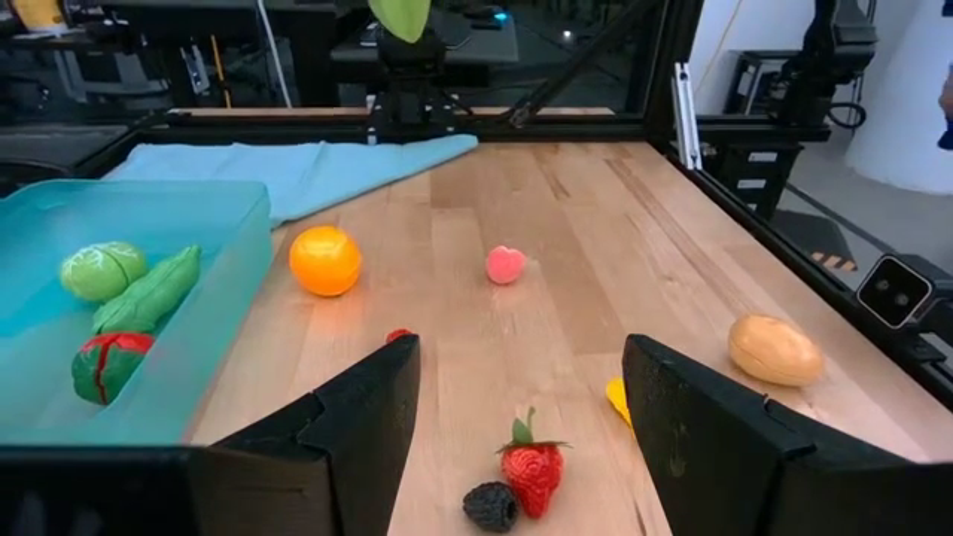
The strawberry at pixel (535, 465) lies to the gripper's right.
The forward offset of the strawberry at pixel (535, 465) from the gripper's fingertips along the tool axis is 3.9 inches.
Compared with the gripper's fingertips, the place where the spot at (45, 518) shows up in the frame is lower.
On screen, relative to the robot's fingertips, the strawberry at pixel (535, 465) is lower.
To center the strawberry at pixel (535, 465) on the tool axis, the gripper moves 0.7 inches right and 4.7 inches down.
